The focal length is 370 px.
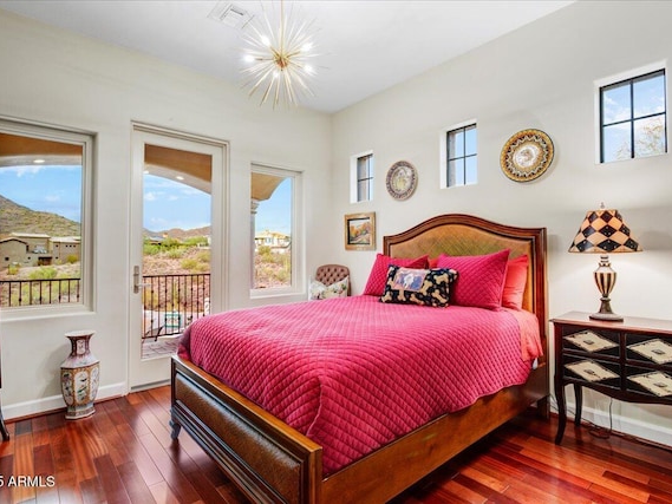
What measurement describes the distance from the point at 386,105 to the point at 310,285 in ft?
7.26

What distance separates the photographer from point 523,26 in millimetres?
2885

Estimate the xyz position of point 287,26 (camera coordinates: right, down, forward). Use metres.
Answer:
(-0.37, -1.76, 2.92)

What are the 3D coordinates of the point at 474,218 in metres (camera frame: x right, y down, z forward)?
(1.19, -0.28, 3.16)

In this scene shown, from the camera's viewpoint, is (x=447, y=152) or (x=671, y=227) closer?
(x=671, y=227)

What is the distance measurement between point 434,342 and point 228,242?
263 cm

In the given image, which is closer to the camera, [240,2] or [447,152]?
[240,2]

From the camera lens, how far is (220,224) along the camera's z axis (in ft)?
12.6

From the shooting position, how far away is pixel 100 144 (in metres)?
3.14

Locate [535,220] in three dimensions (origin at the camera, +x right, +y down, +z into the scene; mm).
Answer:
(1538, -245, 2819)

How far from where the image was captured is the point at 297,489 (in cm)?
130

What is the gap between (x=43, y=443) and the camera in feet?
7.85

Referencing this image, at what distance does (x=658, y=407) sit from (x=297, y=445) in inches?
91.3

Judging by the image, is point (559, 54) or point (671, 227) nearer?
point (671, 227)

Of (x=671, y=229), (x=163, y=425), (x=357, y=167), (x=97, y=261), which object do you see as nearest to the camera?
(x=671, y=229)

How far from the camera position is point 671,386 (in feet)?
6.05

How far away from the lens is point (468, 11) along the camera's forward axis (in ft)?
8.92

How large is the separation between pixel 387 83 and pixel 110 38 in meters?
2.53

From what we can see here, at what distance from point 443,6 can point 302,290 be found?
3.16 m

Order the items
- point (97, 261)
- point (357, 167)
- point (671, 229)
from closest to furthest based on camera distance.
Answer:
point (671, 229), point (97, 261), point (357, 167)

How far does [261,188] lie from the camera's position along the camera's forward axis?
428 cm

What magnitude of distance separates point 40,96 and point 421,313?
3.24 metres

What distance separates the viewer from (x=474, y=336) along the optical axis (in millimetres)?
2001
